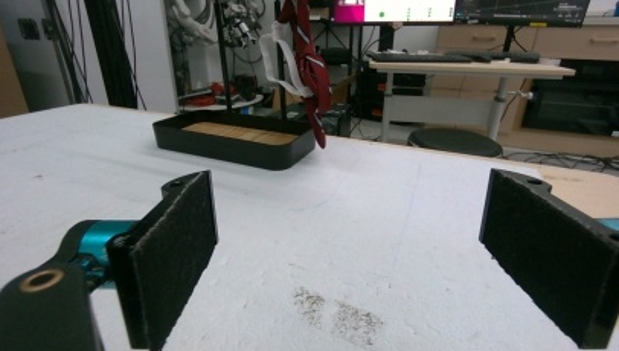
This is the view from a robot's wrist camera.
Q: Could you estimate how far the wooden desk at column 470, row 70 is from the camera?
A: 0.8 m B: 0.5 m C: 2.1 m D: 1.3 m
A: D: 1.3 m
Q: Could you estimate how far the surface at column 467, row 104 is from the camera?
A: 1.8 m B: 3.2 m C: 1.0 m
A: A: 1.8 m
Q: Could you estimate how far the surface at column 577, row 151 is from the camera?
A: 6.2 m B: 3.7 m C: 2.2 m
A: C: 2.2 m
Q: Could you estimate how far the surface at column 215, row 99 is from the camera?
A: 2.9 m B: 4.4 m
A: A: 2.9 m
